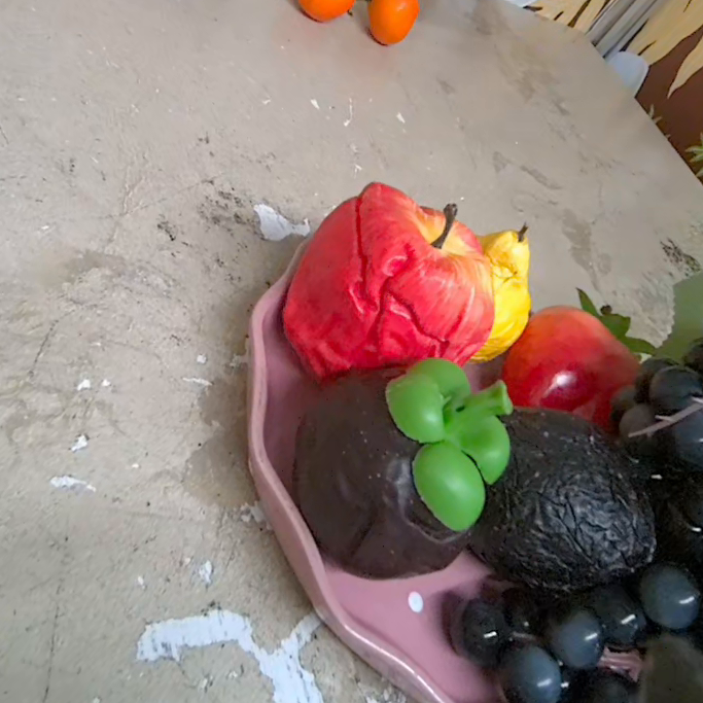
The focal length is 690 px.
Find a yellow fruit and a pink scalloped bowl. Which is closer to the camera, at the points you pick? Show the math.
Yellow fruit: pixel (511, 252), depth ~ 28.0 cm
Pink scalloped bowl: pixel (408, 646), depth ~ 22.3 cm
Comparison: 22.3 < 28.0
Closer to the camera: pink scalloped bowl
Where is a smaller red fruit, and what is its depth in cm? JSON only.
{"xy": [566, 367], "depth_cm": 28.7}
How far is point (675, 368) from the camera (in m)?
0.240
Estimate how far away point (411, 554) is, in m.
0.200
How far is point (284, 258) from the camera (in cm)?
31.6
